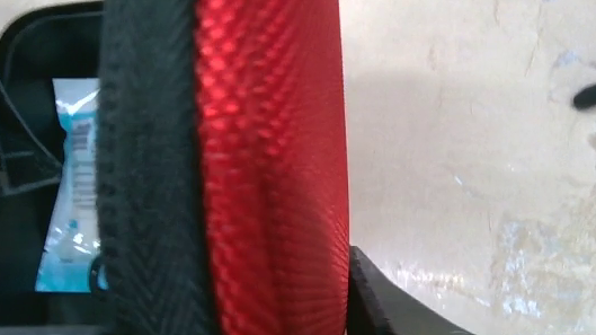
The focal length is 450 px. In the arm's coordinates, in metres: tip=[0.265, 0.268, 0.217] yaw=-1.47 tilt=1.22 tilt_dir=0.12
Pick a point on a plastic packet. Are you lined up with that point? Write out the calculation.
Plastic packet: pixel (71, 241)
Where the gripper would land if it went straight down: (307, 256)
Gap right in the picture: about -0.188 m
Gap up in the picture: about 0.051 m
Picture right, in the arm's axes = (cos(yaw), sin(yaw)) = (cos(-1.47), sin(-1.47)) = (0.101, -0.995)
Picture up, in the arm's axes = (-sin(yaw), cos(yaw)) = (0.995, 0.101)
Move = gap right * picture right + gap up * picture up = -0.188 * (0.101, -0.995) + 0.051 * (0.995, 0.101) = (0.032, 0.192) m
Goal = tip + move = (0.265, 0.268) + (0.032, 0.192) = (0.297, 0.460) m
Distance to move = sqrt(0.032^2 + 0.192^2) = 0.195 m
Lined up (within 0.02 m)? 0.195 >= 0.02, so no
